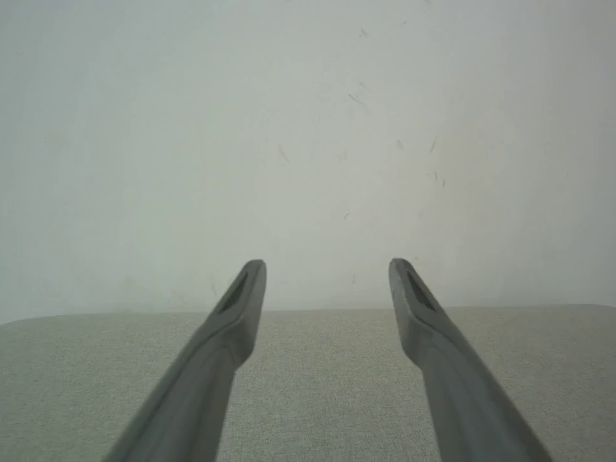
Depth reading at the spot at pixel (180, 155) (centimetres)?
51.2 cm
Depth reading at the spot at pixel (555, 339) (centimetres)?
40.9 cm
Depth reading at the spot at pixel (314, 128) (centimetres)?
51.3 cm
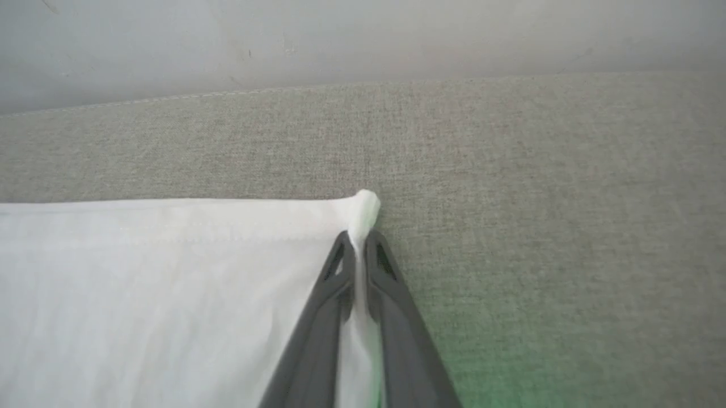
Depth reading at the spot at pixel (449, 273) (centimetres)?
9.5 cm
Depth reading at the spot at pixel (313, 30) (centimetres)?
20.1 cm
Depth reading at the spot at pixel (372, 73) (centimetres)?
24.0 cm
